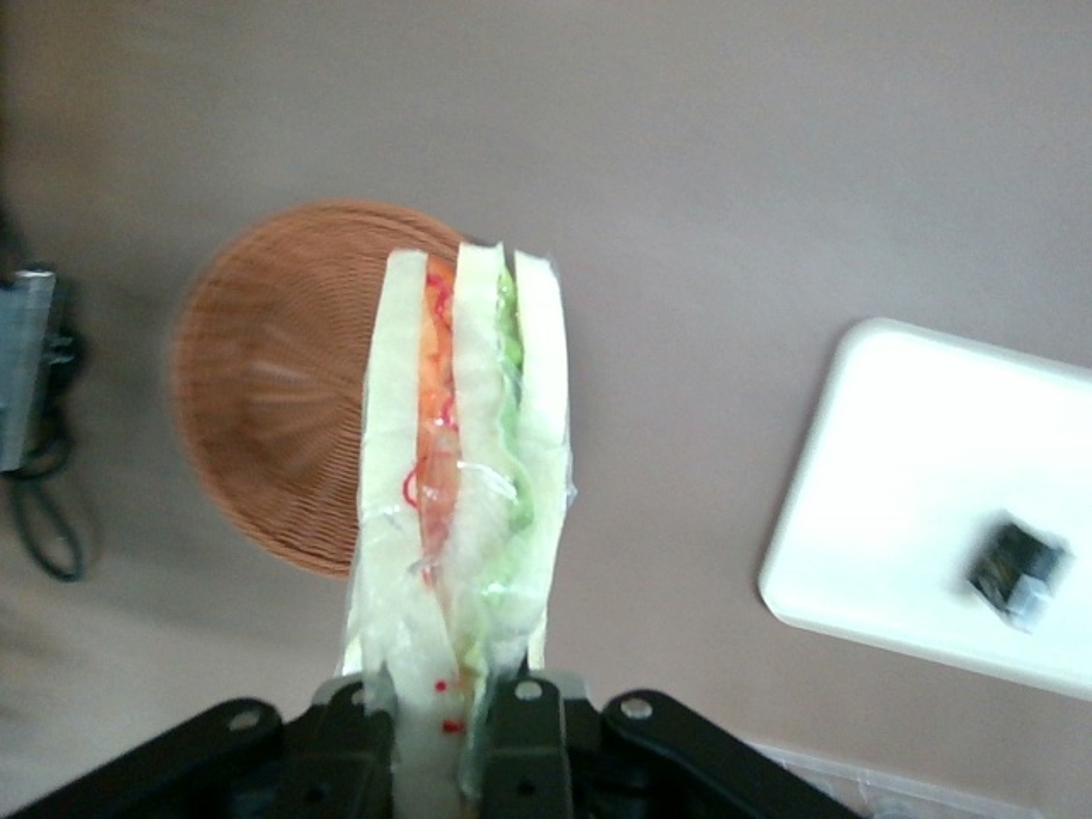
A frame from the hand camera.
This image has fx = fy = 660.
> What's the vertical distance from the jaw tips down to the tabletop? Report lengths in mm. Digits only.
394
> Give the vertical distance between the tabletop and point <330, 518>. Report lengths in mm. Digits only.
20
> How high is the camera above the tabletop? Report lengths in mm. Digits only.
541
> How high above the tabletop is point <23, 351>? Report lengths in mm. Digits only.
78
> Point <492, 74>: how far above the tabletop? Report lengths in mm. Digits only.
0
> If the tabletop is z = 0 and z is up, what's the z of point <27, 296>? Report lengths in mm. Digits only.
71
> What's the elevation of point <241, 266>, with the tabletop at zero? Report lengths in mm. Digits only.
49
